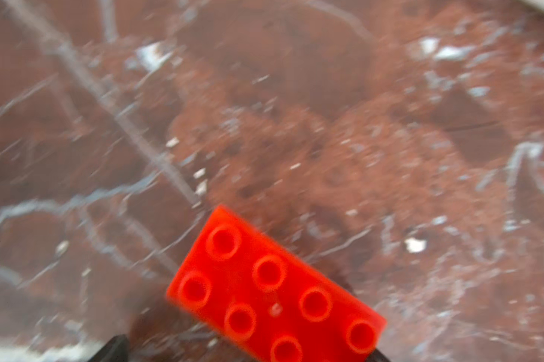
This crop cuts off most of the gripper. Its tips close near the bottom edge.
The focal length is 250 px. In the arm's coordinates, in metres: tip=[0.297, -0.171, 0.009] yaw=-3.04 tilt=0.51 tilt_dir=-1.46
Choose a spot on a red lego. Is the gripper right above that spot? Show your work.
Red lego: at (276, 314)
Spot straight below the gripper: (234, 348)
Error right in the image ≈ 0.013 m
Error up in the image ≈ 0.020 m
Image right, in the arm's axes = (cos(yaw), sin(yaw)) = (cos(-3.04), sin(-3.04)) = (-0.995, -0.101)
Image up, in the arm's axes = (-sin(yaw), cos(yaw)) = (0.101, -0.995)
Move = error right · image right + error up · image up = 0.013 · (-0.995, -0.101) + 0.020 · (0.101, -0.995) = (-0.011, -0.021) m
New position = tip + move = (0.297, -0.171) + (-0.011, -0.021) = (0.286, -0.192) m
Length of the move = √((-0.011)² + (-0.021)²) = 0.024 m
Lined up (within 0.02 m)? 0.024 ≥ 0.02, so no
